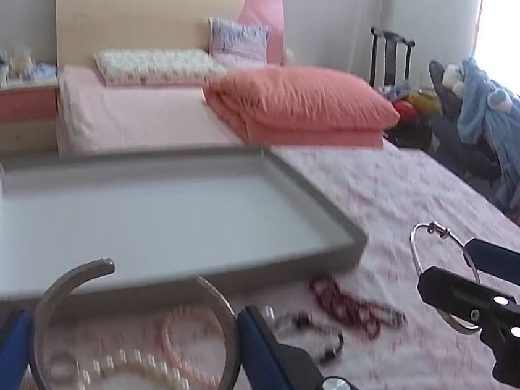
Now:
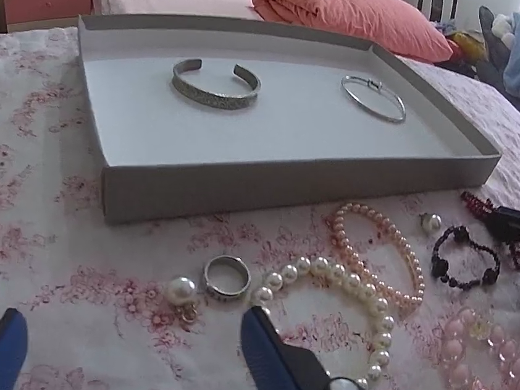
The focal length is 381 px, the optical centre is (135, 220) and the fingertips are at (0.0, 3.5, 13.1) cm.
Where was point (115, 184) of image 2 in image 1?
out of view
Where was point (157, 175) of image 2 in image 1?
[14, 301]
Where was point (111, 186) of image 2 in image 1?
out of view
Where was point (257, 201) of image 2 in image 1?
[105, 312]
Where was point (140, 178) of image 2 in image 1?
[8, 304]
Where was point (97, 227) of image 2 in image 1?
out of view
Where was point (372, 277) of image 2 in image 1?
[183, 365]
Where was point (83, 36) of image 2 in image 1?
[2, 180]
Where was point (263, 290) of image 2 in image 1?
[84, 377]
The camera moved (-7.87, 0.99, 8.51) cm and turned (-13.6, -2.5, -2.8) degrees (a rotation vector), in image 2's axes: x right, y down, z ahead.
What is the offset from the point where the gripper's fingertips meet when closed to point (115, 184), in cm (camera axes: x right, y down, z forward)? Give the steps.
Same point in image 1: out of view, so can't triangulate
Depth ≈ 15.8 cm
Right of the camera = (x − centre x) × depth ÷ focal length = (115 − 135) × 15.8 ÷ 381 = -0.8 cm
Down from the camera = (y − centre y) × depth ÷ focal length = (184 − 220) × 15.8 ÷ 381 = -1.5 cm
Offset = (right, down, depth) − fingertips = (-0.8, -1.5, 15.8) − (0.0, 3.5, 13.1) = (-0.8, -5.0, 2.7) cm
Would the fingertips close on that exact spot? no
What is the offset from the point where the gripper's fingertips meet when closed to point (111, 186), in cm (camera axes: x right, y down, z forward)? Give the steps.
Same point in image 1: out of view, so can't triangulate
Depth ≈ 15.9 cm
Right of the camera = (x − centre x) × depth ÷ focal length = (111 − 135) × 15.9 ÷ 381 = -1.0 cm
Down from the camera = (y − centre y) × depth ÷ focal length = (186 − 220) × 15.9 ÷ 381 = -1.4 cm
Offset = (right, down, depth) − fingertips = (-1.0, -1.4, 15.9) − (0.0, 3.5, 13.1) = (-1.0, -4.9, 2.8) cm
Would the fingertips close on that exact spot? no
